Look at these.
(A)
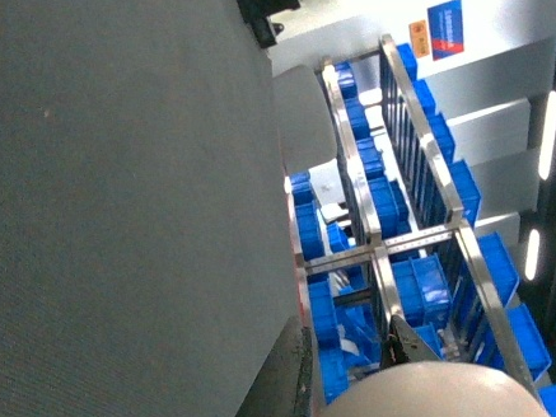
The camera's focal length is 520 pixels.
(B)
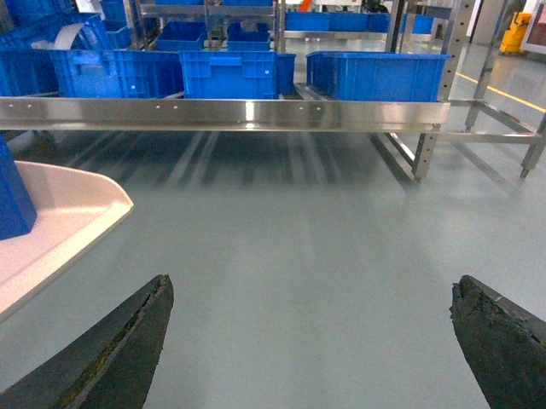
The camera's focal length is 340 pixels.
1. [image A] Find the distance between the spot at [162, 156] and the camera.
486 millimeters
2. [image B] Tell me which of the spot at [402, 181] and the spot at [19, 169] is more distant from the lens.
The spot at [402, 181]
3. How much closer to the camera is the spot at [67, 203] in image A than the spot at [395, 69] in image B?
785 millimeters
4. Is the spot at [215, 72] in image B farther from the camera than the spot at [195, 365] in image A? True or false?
True
